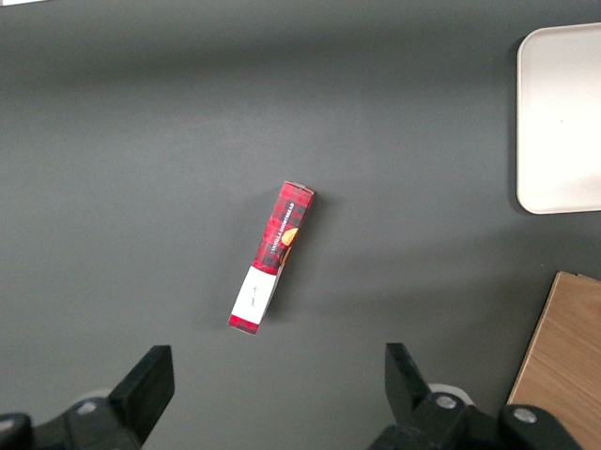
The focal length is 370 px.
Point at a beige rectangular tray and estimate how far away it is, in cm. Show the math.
Position in the image: (564, 122)
Endpoints: (558, 27), (558, 213)
Size in the image = 213 - 27 = 186 px
True size ≈ 26.3 cm
Distance = focal length · true size / size in the image = 370 · 26.3 / 186 = 52.3 cm
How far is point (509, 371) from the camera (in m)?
0.583
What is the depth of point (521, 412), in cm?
9.3
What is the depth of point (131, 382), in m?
0.113
